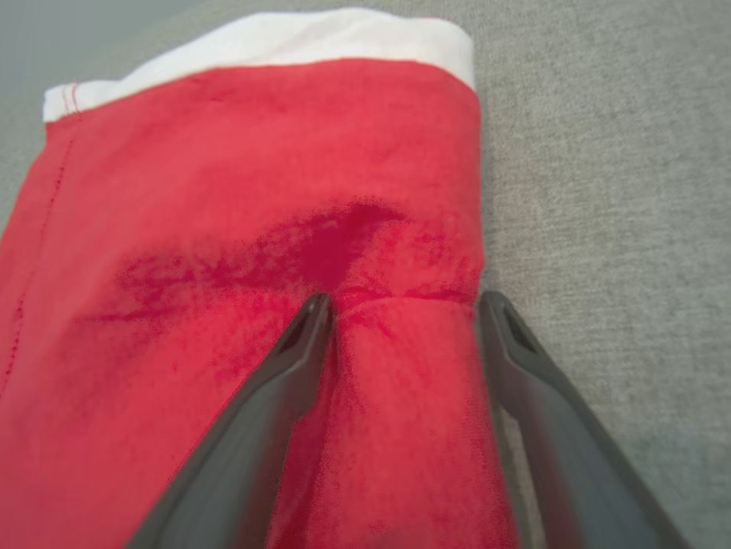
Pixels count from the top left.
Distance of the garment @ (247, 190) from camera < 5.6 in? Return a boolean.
True

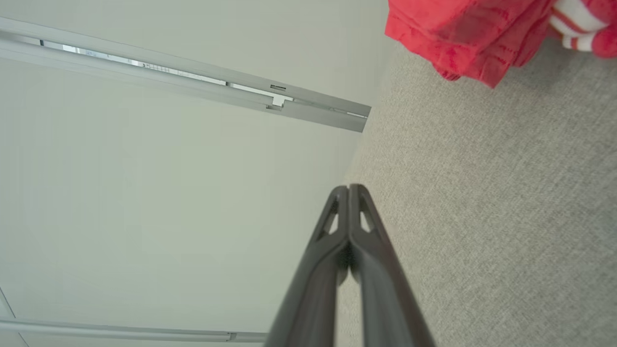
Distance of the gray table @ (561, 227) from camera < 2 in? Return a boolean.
False

